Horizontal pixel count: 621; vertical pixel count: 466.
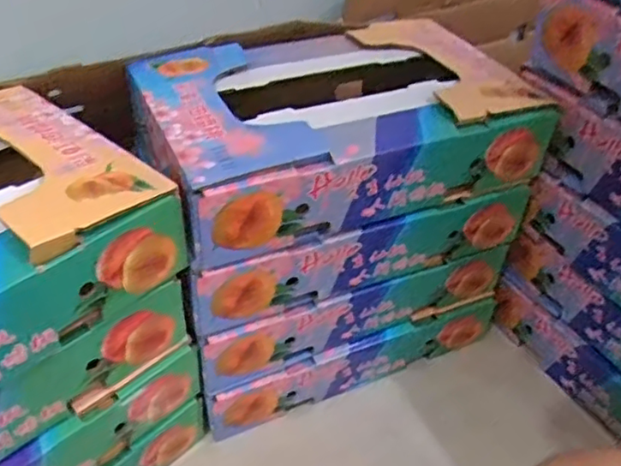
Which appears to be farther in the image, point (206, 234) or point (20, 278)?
point (206, 234)

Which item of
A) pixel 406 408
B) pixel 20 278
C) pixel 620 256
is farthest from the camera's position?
pixel 406 408

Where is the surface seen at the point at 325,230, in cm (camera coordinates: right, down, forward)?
(1.5, -0.3, 61.8)

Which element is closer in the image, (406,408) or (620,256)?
(620,256)

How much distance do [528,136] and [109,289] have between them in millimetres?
452

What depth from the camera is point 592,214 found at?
66.7 centimetres

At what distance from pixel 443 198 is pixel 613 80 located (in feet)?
0.65

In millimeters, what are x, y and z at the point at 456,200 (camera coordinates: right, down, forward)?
(158, -36, 679)

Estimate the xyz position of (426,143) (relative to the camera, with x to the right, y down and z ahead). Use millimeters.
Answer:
(107, -83, 580)

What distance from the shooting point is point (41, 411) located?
1.777ft

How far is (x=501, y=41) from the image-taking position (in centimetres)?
105.4

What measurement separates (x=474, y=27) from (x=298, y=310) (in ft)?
2.29

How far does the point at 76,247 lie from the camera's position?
1.554 ft

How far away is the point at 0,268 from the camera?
44.7 centimetres

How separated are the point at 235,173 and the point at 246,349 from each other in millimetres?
232

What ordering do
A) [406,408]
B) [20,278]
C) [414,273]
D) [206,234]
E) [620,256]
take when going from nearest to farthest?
1. [20,278]
2. [206,234]
3. [620,256]
4. [414,273]
5. [406,408]

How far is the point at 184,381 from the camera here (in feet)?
2.22

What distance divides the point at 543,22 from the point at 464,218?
21.9 centimetres

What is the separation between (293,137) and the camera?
0.58 metres

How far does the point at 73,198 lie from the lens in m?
0.49

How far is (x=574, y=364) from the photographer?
787 millimetres

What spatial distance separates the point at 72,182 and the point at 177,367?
0.24 m

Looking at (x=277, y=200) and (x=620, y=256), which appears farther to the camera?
(x=620, y=256)
